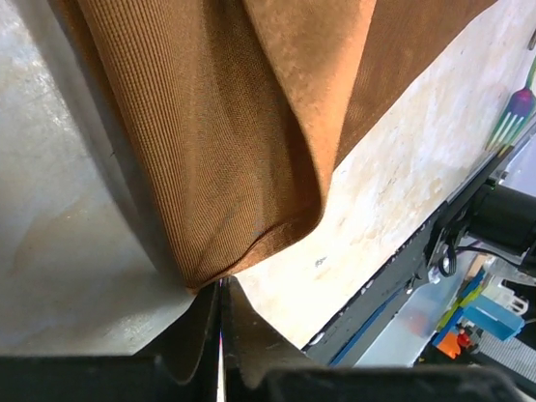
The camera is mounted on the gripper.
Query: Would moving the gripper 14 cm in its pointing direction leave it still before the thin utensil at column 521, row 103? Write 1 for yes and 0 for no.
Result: 1
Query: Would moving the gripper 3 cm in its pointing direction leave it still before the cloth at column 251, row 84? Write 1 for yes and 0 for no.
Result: 0
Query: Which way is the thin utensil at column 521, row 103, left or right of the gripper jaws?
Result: Right.
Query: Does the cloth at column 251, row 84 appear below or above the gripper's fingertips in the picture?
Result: Above.
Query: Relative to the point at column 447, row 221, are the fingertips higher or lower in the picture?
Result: Lower.
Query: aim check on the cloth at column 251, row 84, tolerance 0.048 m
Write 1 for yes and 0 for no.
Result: 0
